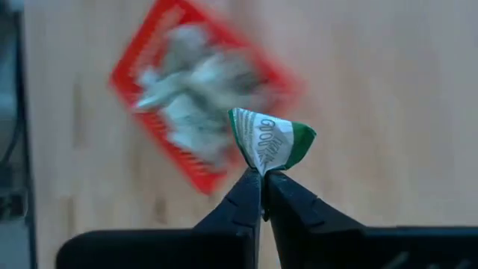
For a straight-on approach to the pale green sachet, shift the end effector 0.3 cm to the right and 1.7 cm up.
